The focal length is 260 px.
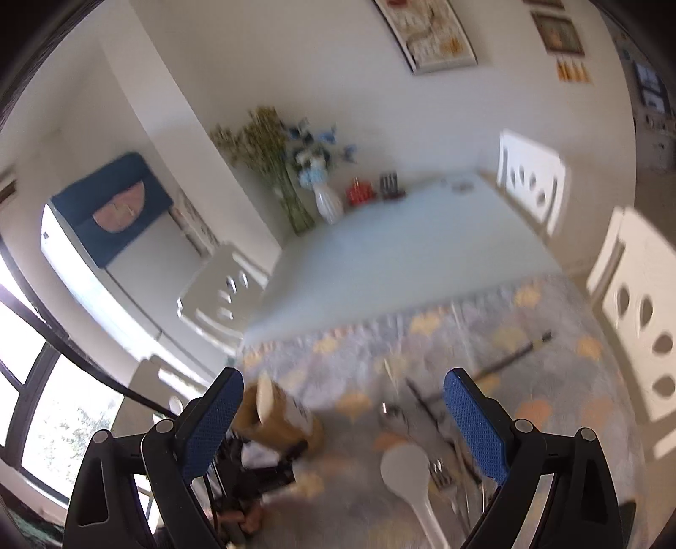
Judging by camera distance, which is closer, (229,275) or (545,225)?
(545,225)

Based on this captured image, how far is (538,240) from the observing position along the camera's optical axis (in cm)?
45.3

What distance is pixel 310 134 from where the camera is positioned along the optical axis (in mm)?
820

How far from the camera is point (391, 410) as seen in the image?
0.35 m

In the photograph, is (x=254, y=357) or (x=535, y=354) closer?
(x=535, y=354)

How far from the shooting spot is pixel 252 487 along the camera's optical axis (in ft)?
0.79

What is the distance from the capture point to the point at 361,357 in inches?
17.72

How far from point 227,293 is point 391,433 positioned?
68.9 cm

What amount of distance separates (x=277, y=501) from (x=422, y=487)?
22.2 cm

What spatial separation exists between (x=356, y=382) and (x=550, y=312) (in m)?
0.35

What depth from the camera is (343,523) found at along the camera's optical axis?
0.825 ft

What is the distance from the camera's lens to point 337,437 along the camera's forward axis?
35.9 cm

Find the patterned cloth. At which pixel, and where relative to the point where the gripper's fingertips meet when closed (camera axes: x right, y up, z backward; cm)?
(528,338), offset (29.1, -2.3, -19.3)

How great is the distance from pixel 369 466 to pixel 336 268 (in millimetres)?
516

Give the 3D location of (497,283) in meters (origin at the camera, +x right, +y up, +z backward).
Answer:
(0.297, 0.031, -0.428)

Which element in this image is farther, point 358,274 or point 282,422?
point 358,274

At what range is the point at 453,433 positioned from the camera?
0.29m

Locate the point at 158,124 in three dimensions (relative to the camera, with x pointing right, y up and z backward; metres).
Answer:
(-0.679, 0.656, -0.625)
